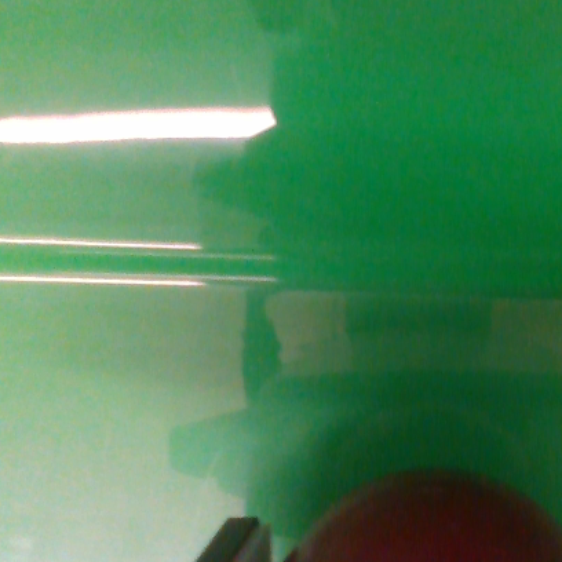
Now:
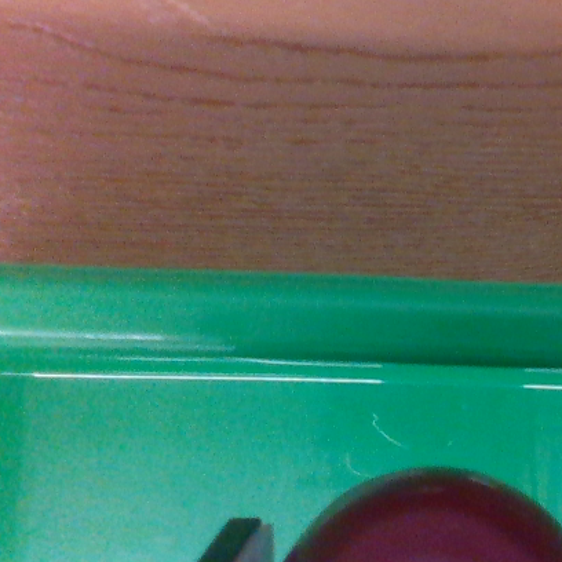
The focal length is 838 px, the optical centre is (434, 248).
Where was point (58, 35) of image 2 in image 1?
out of view
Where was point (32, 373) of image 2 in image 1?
out of view
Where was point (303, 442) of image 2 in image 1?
[253, 391]
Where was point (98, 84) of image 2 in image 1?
out of view
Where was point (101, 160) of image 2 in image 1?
out of view
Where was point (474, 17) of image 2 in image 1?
out of view
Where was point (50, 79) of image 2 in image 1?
out of view
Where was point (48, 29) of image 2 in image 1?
out of view
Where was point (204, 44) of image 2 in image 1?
out of view
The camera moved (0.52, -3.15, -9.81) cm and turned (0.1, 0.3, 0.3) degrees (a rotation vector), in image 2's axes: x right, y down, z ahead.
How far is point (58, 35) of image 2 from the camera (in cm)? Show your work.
Match in image 1: out of view, so can't triangulate
Estimated depth ≈ 25.5 cm
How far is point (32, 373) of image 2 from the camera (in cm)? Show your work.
Match in image 1: out of view, so can't triangulate
Estimated depth ≈ 25.1 cm
